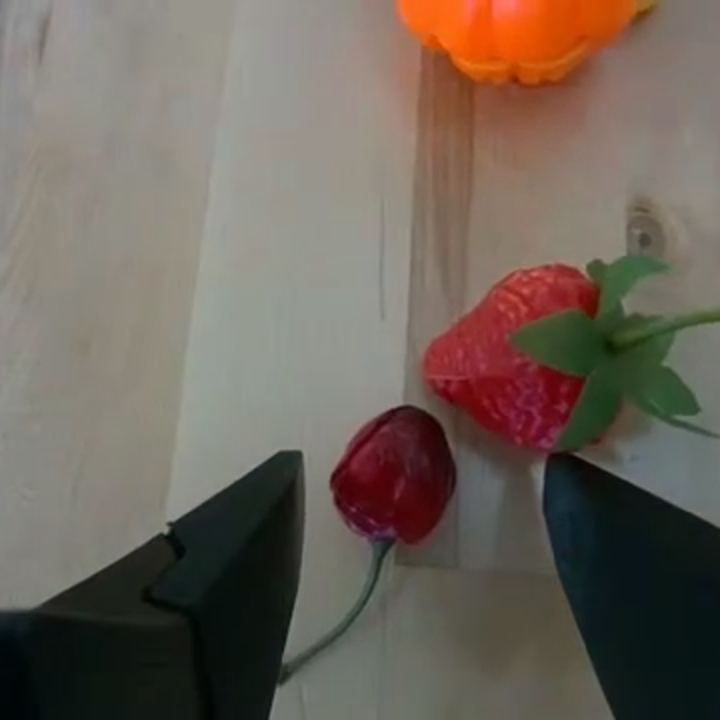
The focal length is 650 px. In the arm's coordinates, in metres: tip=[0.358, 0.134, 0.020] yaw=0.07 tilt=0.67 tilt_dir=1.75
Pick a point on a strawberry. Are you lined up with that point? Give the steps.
Strawberry: pixel (543, 361)
Going straight down, the gripper lands at: (427, 479)
Offset right in the image ≈ 0.018 m
Offset up in the image ≈ 0.017 m
Image right, in the arm's axes = (cos(yaw), sin(yaw)) = (cos(0.07), sin(0.07)) = (0.998, 0.070)
Image up, in the arm's axes = (-sin(yaw), cos(yaw)) = (-0.070, 0.998)
Move = offset right * image right + offset up * image up = 0.018 * (0.998, 0.070) + 0.017 * (-0.070, 0.998) = (0.017, 0.018) m
Goal = tip + move = (0.358, 0.134) + (0.017, 0.018) = (0.375, 0.152) m
Length of the move = sqrt(0.017^2 + 0.018^2) = 0.025 m
Lined up (within 0.02 m)? 0.025 >= 0.02, so no
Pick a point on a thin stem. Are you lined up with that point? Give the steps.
Thin stem: pixel (383, 547)
Going straight down, the gripper lands at: (427, 479)
Offset right in the image ≈ -0.009 m
Offset up in the image ≈ -0.010 m
Image right, in the arm's axes = (cos(yaw), sin(yaw)) = (cos(0.07), sin(0.07)) = (0.998, 0.070)
Image up, in the arm's axes = (-sin(yaw), cos(yaw)) = (-0.070, 0.998)
Move = offset right * image right + offset up * image up = -0.009 * (0.998, 0.070) + (-0.010) * (-0.070, 0.998) = (-0.008, -0.011) m
Goal = tip + move = (0.358, 0.134) + (-0.008, -0.011) = (0.350, 0.123) m
Length of the move = sqrt((-0.008)^2 + (-0.011)^2) = 0.014 m
Lined up (within 0.02 m)? 0.014 < 0.02, so yes
